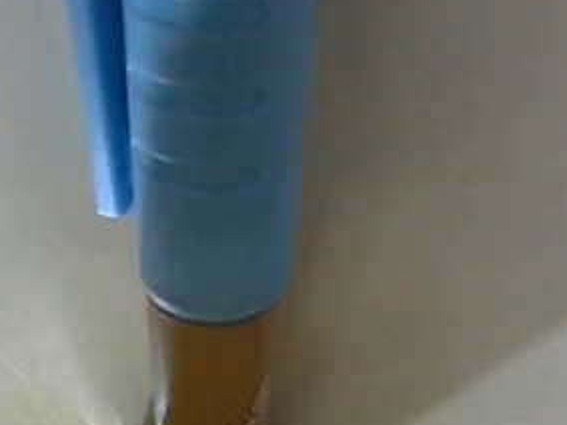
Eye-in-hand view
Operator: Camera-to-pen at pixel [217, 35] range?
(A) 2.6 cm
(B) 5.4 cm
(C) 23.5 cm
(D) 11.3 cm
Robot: (B)
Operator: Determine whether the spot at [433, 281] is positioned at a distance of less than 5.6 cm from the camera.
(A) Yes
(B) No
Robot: (B)
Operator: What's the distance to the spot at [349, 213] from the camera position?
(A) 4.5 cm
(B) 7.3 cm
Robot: (B)
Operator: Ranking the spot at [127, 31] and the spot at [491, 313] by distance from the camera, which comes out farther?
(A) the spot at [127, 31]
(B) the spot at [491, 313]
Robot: (B)
